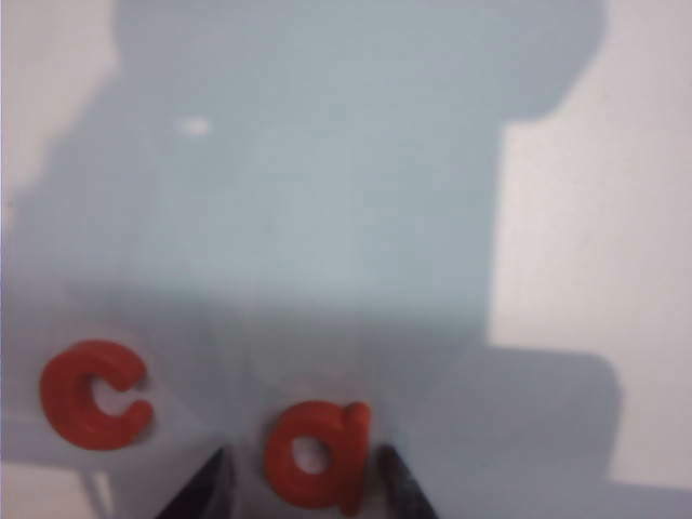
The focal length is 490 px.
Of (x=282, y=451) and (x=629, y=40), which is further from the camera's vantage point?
(x=282, y=451)

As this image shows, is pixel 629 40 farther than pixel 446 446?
No

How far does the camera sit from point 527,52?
0.08 meters

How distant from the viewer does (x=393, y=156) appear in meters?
0.09

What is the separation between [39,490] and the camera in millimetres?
119

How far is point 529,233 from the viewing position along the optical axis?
0.286ft

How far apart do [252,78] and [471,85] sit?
0.04 metres

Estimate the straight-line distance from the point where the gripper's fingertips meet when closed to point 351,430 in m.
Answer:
0.01

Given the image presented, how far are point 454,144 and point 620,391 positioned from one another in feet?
0.18

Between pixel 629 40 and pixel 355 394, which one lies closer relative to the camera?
pixel 629 40

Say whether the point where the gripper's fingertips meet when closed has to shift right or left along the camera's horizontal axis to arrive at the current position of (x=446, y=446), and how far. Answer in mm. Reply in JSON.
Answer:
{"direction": "right", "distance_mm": 28}

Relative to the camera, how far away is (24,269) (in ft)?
0.34

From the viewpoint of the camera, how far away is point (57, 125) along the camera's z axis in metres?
0.09

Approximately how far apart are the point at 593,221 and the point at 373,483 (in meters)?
0.07

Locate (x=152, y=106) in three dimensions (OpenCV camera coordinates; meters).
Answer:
(-0.036, -0.028, 0.091)

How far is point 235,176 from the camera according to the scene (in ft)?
0.30

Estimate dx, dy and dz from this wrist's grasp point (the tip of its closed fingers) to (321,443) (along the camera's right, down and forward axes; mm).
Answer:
(3, 1, 6)

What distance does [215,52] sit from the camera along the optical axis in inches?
3.41

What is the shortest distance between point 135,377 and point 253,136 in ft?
0.18

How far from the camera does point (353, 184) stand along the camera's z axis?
0.09 meters

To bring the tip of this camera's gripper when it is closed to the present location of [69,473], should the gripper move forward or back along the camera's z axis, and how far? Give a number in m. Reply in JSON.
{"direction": "forward", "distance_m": 0.020}

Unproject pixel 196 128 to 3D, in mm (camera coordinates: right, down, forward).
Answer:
(-29, -24, 90)

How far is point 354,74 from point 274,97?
15 mm

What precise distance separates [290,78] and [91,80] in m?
0.04

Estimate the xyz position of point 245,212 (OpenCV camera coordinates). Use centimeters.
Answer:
(-2.0, -0.9, 9.3)
